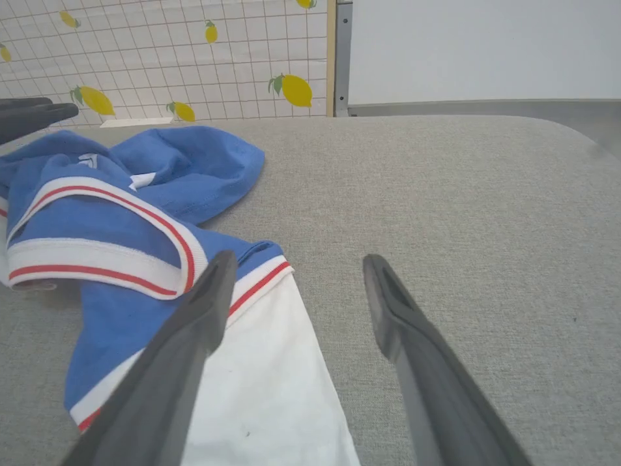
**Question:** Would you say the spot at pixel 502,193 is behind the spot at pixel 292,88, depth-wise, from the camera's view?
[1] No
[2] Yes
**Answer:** 1

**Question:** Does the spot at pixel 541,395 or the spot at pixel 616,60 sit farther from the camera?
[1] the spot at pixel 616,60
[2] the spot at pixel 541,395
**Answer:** 1

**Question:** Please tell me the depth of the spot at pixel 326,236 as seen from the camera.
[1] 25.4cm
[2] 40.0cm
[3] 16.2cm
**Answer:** 1

